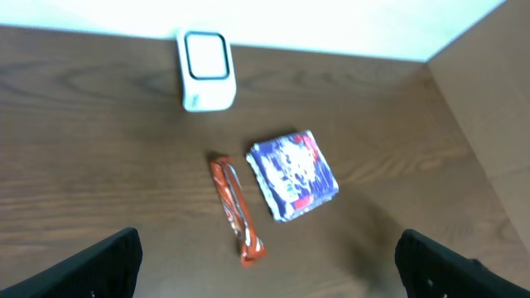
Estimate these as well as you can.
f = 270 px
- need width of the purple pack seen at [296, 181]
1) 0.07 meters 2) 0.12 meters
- 2
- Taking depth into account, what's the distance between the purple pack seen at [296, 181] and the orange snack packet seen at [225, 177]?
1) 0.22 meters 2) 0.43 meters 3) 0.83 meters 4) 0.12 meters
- 4
